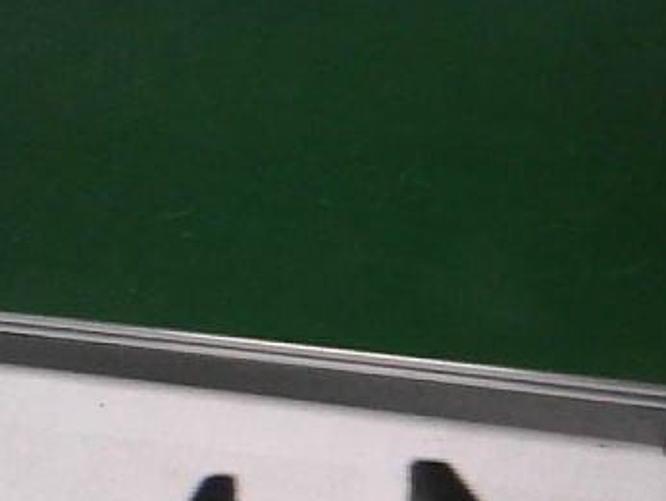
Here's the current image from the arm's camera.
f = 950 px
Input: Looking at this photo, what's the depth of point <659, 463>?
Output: Its depth is about 33 cm.
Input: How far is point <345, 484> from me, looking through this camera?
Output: Roughly 35 cm.
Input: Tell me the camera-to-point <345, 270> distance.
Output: That's 30 cm.
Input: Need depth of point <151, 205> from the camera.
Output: I'd estimate 33 cm.
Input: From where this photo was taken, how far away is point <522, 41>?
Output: Around 32 cm.
